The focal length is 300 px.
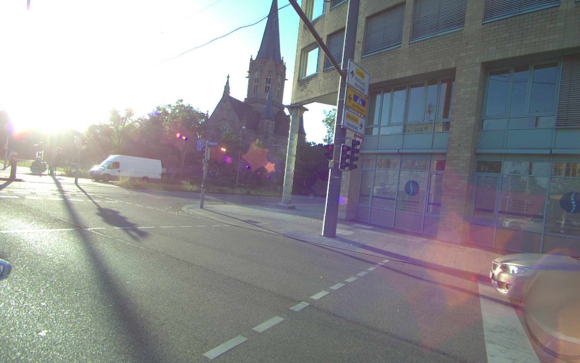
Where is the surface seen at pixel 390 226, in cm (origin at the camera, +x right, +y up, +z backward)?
(480, -173, -1441)

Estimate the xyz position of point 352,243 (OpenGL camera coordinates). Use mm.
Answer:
(2062, -1725, -10042)

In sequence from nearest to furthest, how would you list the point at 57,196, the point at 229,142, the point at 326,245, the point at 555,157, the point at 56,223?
the point at 56,223 → the point at 326,245 → the point at 555,157 → the point at 57,196 → the point at 229,142

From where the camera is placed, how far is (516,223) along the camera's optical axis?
1102 cm

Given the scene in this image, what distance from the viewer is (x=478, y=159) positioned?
11915 mm

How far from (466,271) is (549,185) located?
19.0 ft

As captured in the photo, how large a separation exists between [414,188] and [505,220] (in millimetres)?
3654

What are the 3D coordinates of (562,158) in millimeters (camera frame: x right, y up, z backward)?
(9340, 1011, -10264)

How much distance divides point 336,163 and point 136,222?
676 cm

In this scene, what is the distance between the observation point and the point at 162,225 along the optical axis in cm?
929

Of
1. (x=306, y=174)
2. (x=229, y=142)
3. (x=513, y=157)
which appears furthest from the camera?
(x=306, y=174)

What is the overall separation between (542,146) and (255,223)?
36.0 ft

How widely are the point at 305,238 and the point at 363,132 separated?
435cm

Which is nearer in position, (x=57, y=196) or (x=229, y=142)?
(x=57, y=196)

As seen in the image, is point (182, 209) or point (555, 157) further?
point (182, 209)

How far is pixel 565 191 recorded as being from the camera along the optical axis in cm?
1018

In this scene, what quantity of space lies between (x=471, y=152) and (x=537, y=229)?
3.41 meters

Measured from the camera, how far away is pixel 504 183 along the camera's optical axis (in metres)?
11.3

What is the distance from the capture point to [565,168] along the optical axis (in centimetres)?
1142

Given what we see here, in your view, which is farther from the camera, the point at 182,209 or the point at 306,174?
the point at 306,174

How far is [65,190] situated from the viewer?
51.2ft

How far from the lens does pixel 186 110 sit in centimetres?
4336

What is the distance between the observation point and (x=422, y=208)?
43.9 feet
